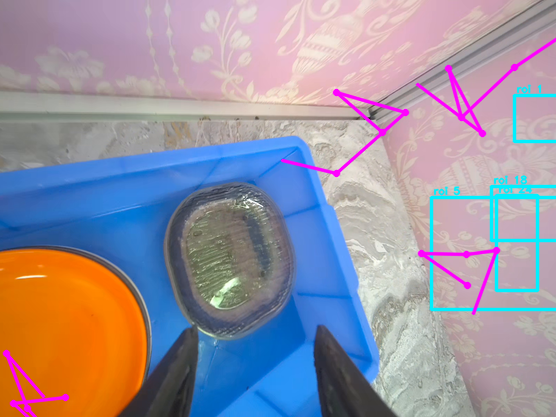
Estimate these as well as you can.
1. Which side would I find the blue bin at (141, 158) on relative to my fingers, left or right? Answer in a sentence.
The answer is left.
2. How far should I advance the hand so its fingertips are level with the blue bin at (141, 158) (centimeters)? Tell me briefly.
Approx. 10.0 cm.
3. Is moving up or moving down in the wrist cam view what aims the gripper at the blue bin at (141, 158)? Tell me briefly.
Up in the wrist-cam view.
